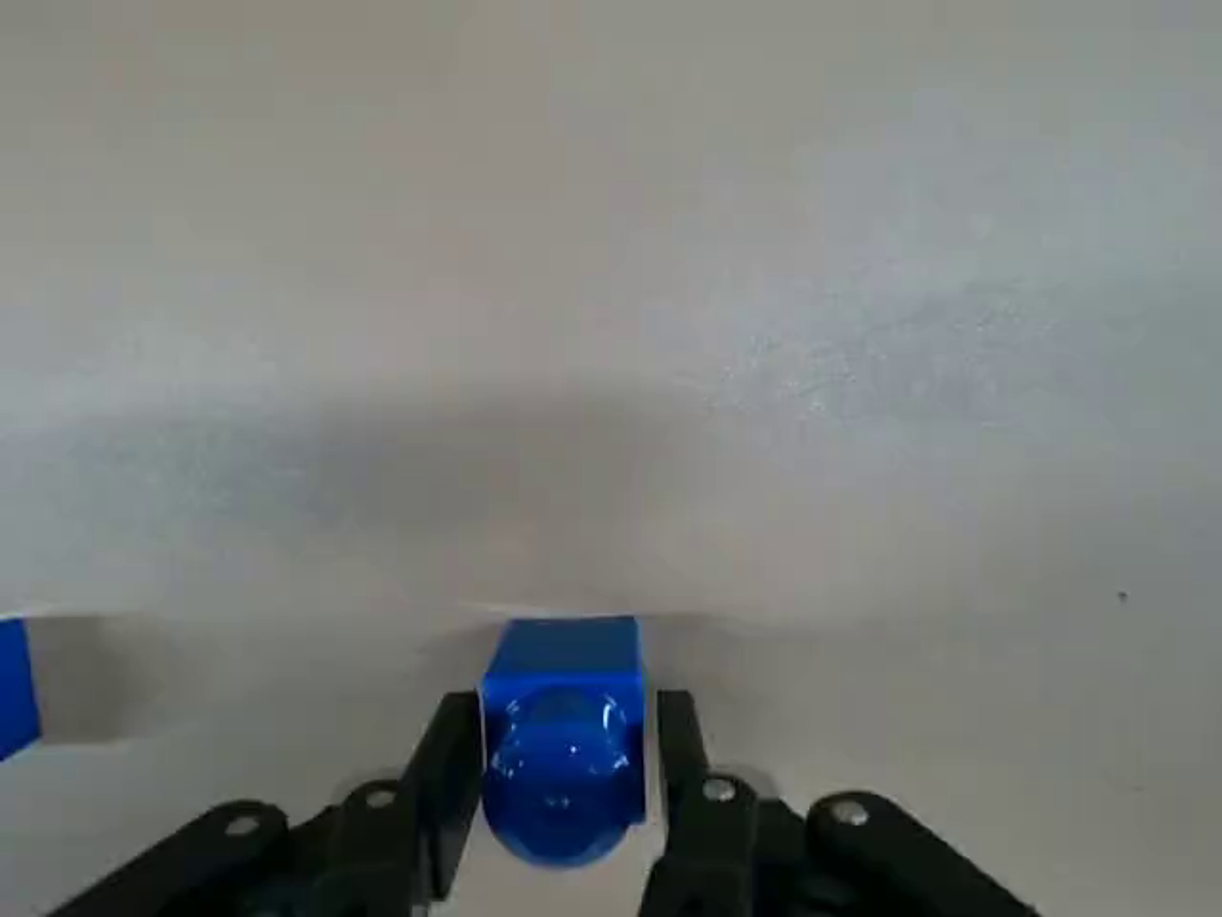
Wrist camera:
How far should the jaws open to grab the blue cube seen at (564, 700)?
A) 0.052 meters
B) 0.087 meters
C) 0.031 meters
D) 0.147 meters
C

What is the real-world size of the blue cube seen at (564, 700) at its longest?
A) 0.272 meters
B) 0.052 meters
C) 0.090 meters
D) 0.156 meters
B

